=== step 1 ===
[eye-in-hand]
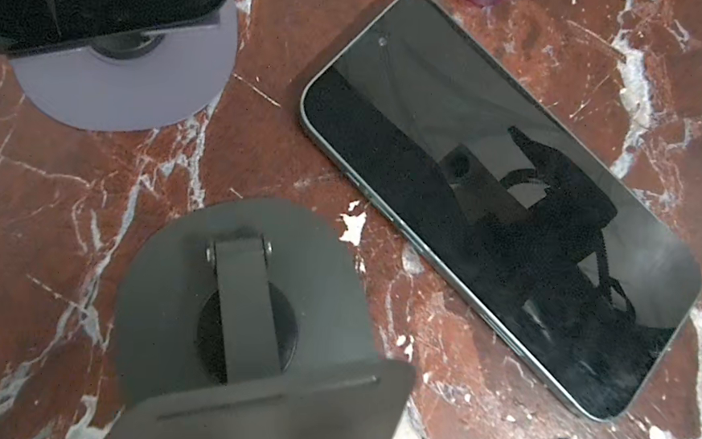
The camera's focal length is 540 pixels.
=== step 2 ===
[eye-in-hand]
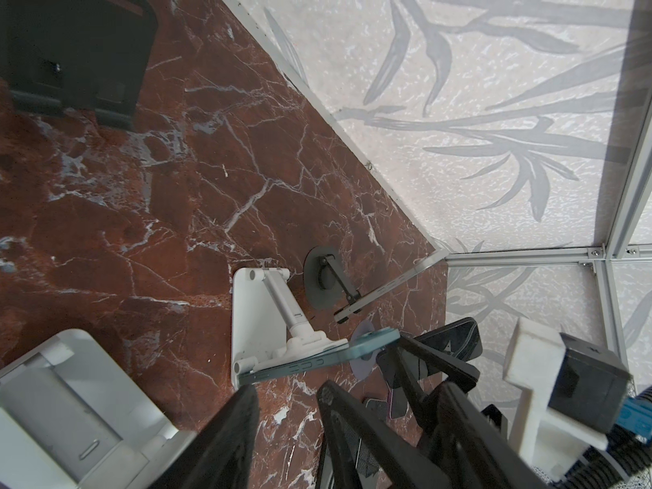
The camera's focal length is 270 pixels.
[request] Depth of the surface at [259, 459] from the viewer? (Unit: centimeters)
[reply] Relative to the camera, the surface at [259, 459] sits at a depth of 29.3 cm.
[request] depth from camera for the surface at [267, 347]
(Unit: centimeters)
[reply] Along the camera's viewing axis, the surface at [267, 347] is 29.8 cm out.
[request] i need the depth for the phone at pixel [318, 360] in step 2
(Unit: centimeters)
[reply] Measured from the camera, the phone at pixel [318, 360] in step 2 is 19.4 cm away.
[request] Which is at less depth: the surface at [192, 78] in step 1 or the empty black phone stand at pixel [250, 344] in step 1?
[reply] Between the empty black phone stand at pixel [250, 344] in step 1 and the surface at [192, 78] in step 1, the nearer to the camera turns out to be the empty black phone stand at pixel [250, 344] in step 1.
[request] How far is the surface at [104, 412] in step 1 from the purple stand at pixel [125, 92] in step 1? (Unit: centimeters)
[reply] A string stretched from the surface at [104, 412] in step 1 to the purple stand at pixel [125, 92] in step 1 would measure 10.0 cm.
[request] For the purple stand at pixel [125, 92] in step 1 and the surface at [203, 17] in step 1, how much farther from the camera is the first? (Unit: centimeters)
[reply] Seen from the camera, the purple stand at pixel [125, 92] in step 1 lies further off than the surface at [203, 17] in step 1 by about 4.2 cm.
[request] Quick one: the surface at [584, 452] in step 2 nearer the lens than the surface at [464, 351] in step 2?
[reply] yep
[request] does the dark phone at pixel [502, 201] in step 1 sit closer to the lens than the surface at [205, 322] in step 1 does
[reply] nope
